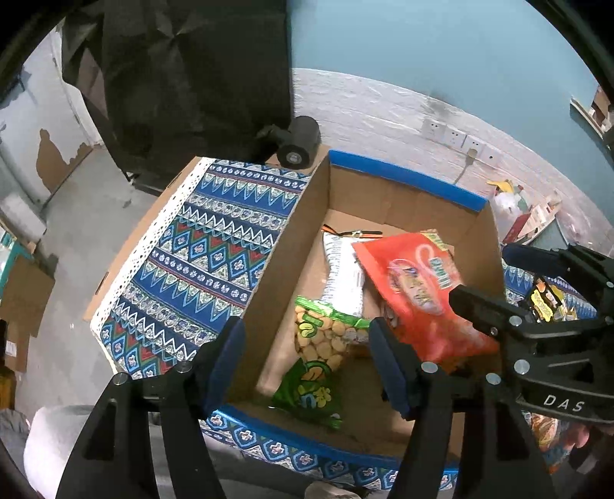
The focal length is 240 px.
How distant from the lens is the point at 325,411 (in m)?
0.191

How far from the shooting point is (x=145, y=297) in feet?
0.924

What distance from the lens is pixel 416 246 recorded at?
0.212 m

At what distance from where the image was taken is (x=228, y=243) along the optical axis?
34.3cm

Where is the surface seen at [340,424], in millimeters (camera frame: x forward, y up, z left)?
(210, -182, -39)

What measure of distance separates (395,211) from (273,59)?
2.047 feet

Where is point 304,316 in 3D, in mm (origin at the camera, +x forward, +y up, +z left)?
(210, -52, 0)

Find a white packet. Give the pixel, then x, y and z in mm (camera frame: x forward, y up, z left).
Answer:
(341, 268), at (252, -11, -39)

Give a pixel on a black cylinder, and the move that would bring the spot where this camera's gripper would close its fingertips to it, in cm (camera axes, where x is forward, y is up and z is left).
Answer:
[299,141], offset (59.8, 43.0, 1.7)

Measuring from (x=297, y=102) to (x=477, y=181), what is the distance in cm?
78.6

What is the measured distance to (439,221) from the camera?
290mm

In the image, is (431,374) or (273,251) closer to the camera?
(431,374)

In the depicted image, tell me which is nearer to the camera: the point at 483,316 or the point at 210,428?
the point at 483,316

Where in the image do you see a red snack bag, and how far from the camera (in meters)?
[418,299], 0.176 meters

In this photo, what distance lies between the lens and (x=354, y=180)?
297mm

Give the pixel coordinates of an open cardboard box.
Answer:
(291,245)

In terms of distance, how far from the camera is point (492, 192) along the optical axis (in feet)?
2.074

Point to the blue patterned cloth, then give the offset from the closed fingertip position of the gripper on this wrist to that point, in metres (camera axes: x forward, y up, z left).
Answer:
(200,245), offset (0.207, 0.054, 0.162)

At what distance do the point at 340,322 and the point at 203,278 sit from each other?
8.26 inches

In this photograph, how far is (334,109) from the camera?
752 millimetres

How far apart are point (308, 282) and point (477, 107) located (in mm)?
806

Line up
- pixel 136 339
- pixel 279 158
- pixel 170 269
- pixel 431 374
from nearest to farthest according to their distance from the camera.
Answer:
pixel 431 374
pixel 136 339
pixel 170 269
pixel 279 158
